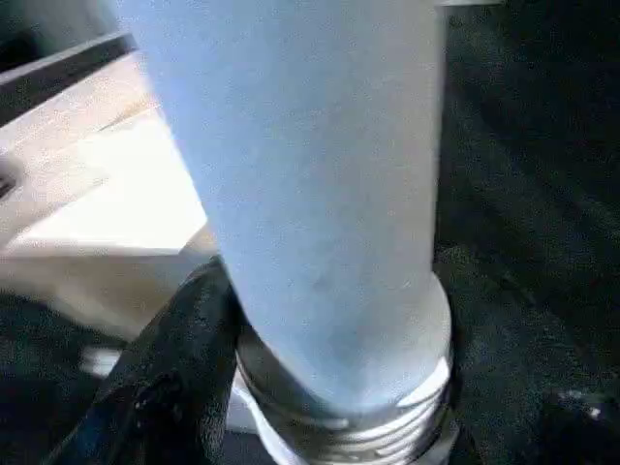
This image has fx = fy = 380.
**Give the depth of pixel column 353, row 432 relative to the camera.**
8.0 cm

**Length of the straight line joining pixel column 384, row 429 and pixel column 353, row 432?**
0.7 cm

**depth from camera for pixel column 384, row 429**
8.0 cm

